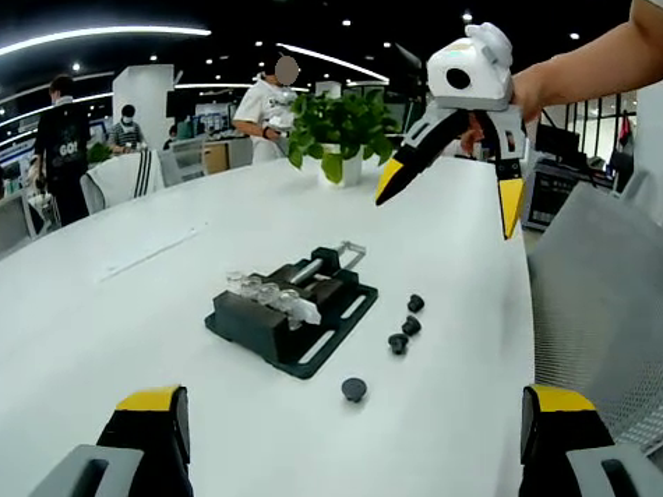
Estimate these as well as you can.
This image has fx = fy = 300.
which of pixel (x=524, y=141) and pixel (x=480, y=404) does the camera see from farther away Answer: Pixel (x=524, y=141)
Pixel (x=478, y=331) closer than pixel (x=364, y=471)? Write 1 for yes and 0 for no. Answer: 0
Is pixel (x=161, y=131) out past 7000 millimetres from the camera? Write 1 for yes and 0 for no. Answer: 0
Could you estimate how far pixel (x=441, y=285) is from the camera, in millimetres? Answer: About 357 millimetres
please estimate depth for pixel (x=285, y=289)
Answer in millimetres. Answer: About 274 millimetres
